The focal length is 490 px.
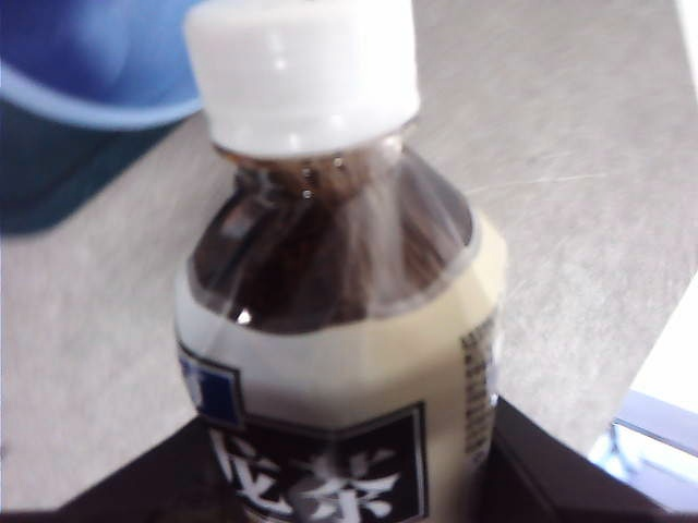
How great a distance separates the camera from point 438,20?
324 mm

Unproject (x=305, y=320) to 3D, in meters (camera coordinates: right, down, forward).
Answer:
(-0.007, 0.008, 0.067)

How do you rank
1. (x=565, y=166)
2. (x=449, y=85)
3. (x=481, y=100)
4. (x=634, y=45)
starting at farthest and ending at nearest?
1. (x=634, y=45)
2. (x=565, y=166)
3. (x=481, y=100)
4. (x=449, y=85)

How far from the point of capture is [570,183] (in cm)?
45.3

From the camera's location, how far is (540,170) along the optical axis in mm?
422

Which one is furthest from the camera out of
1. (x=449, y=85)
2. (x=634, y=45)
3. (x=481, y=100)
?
(x=634, y=45)

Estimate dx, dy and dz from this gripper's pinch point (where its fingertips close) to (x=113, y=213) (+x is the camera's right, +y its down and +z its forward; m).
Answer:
(-0.112, -0.051, 0.103)

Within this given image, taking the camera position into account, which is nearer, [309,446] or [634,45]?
[309,446]

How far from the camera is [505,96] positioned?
37.6 centimetres

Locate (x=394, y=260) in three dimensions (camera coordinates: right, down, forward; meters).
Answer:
(0.005, 0.000, 0.073)

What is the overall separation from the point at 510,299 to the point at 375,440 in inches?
15.15

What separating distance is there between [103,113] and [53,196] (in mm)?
105

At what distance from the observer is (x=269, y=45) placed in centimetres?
6.6

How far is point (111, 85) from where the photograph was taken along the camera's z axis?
8.48 inches

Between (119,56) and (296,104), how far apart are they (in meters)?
0.189

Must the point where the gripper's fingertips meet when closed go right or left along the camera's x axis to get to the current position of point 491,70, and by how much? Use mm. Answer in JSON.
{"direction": "right", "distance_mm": 97}

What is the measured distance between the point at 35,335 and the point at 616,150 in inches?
19.93

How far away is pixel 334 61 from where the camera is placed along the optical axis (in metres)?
0.068

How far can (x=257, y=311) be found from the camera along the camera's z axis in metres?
0.068

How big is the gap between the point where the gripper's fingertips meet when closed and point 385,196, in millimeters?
175

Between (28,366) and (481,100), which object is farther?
(481,100)

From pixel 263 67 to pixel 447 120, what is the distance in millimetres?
295

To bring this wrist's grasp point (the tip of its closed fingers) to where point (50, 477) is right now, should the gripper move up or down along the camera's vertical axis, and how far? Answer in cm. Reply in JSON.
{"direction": "down", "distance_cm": 7.3}

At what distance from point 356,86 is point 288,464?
0.180 feet

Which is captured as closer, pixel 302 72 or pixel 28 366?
pixel 302 72

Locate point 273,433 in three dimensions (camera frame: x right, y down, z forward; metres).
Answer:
(-0.012, 0.024, 0.069)

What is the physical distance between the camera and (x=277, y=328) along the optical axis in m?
0.067
